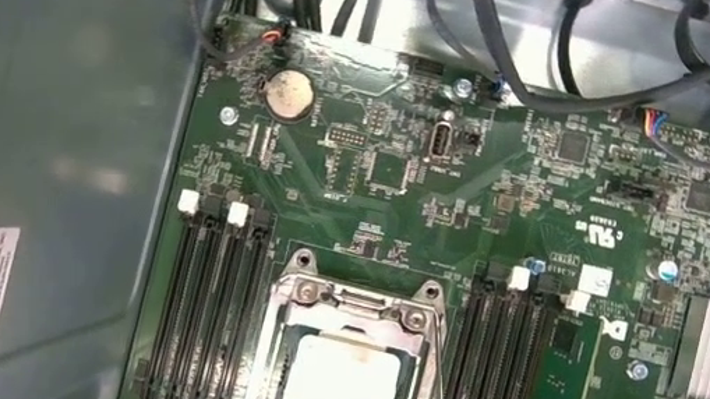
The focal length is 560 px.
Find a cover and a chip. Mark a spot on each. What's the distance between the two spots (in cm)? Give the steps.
Cover: at (282, 345), depth ≈ 23.1 cm
Chip: at (341, 380), depth ≈ 22.7 cm
Gap in the image plane ≈ 2.8 cm
Depth gap = 23.1 − 22.7 = 0.4 cm
Straight-line distance = √(gap in the image plane² + depth gap²) = √(2.8² + 0.4²) = 2.8 cm
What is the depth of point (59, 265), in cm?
16.1
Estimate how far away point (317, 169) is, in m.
0.237
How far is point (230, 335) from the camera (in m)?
0.232
